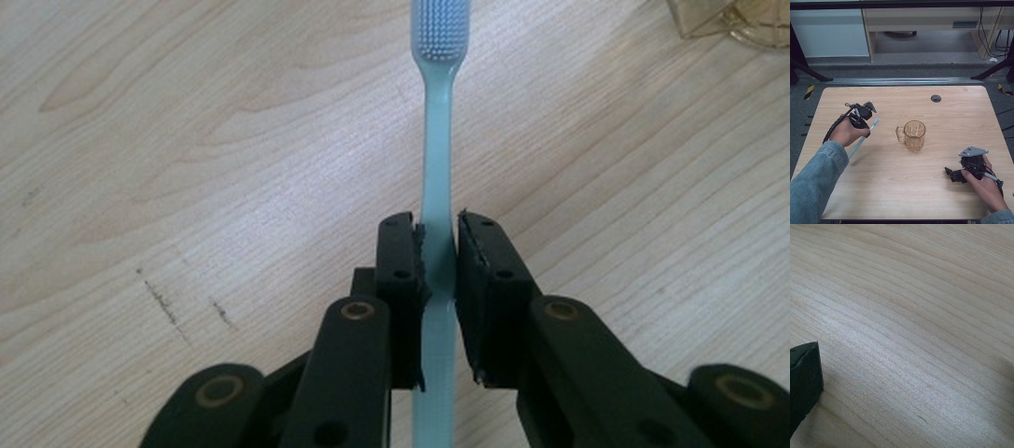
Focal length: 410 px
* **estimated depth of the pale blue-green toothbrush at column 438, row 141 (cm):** 10.2
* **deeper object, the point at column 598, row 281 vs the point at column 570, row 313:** point at column 598, row 281
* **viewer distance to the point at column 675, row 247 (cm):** 16.9
